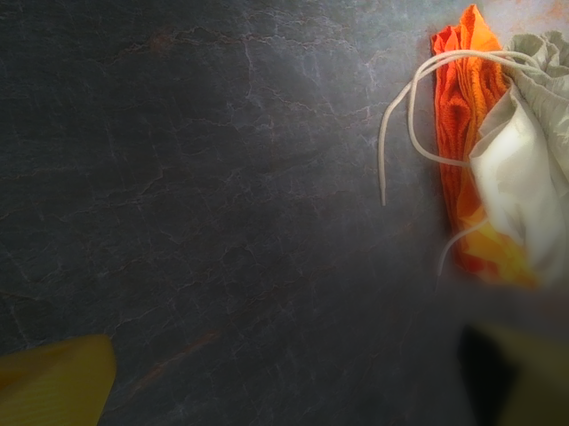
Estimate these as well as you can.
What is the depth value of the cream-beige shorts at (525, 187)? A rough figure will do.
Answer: 33 cm
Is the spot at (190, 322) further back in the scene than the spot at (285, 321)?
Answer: no
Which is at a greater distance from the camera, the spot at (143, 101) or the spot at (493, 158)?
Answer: the spot at (493, 158)
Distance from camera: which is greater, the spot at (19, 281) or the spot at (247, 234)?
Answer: the spot at (247, 234)
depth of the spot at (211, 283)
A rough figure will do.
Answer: 20 cm
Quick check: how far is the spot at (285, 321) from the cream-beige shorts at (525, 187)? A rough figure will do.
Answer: 27 cm
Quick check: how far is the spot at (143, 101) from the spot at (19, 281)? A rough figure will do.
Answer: 10 cm
